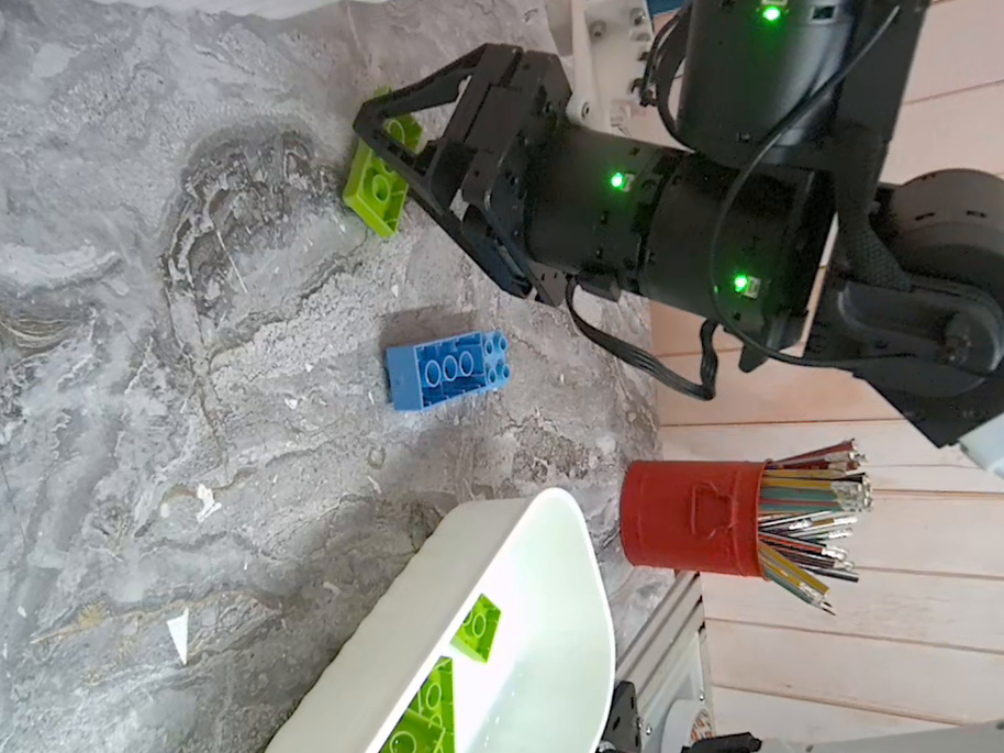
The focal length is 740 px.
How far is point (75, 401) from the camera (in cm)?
25.7
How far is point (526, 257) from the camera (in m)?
0.325
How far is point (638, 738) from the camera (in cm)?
65.3
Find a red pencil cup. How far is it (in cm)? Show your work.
Location: (692, 504)
Edge pixels: (621, 512), (757, 519)
Size in the image = √((757 − 621)² + (519 − 512)²) = 136 px
True size ≈ 11.1 cm
Distance from the camera = focal length × true size ÷ size in the image = 740 × 11.1 ÷ 136 = 60.4 cm
